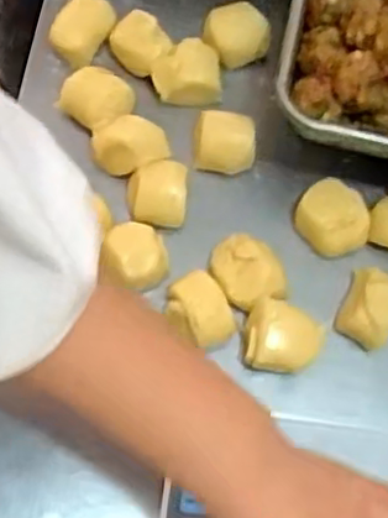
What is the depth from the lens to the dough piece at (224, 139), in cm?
57.2
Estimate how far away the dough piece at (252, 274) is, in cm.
54.0
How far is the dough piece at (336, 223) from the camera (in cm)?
55.4
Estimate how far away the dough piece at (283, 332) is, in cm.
52.3
